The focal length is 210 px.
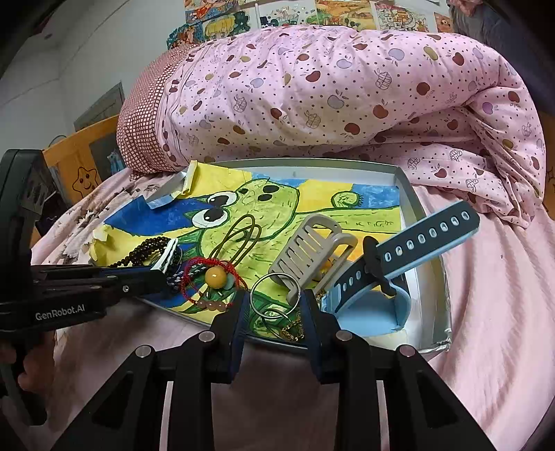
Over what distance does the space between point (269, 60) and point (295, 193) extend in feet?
0.682

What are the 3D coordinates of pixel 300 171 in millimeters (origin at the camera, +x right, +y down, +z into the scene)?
(39, -102, 300)

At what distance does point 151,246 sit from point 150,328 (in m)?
0.110

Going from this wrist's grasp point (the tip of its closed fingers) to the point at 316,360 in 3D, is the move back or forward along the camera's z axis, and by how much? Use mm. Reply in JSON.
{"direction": "back", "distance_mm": 59}

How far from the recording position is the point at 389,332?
0.323 ft

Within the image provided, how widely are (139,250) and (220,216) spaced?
111 millimetres

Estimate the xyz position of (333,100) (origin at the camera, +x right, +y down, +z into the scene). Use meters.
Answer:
(0.072, -0.169, 0.207)

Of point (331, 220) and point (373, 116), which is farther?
point (373, 116)

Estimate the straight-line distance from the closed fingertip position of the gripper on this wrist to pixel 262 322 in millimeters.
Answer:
31

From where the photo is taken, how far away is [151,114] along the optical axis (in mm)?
325

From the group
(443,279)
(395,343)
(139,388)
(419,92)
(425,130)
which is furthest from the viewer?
(425,130)

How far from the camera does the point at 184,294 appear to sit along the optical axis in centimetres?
17.4

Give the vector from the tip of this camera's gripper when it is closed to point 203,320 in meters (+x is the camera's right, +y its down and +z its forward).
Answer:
(-0.056, 0.025, 0.022)

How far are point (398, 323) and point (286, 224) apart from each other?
0.157 meters

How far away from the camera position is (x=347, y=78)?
18.2cm

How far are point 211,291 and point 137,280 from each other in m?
0.065

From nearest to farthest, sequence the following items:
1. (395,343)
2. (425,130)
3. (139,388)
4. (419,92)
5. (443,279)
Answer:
(139,388)
(395,343)
(443,279)
(419,92)
(425,130)

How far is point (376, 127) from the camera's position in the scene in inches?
8.74

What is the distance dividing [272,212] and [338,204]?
79 millimetres

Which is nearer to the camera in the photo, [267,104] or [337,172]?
[267,104]

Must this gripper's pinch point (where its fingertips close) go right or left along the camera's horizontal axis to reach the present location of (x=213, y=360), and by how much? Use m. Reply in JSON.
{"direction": "left", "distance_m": 0.024}

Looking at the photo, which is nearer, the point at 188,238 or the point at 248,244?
the point at 248,244

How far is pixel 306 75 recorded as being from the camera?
0.204 meters

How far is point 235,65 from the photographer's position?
0.256 m

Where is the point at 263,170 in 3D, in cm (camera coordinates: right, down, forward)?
(-1.6, -10.9, 31.8)

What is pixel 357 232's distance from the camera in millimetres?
206

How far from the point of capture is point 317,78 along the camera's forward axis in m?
0.198
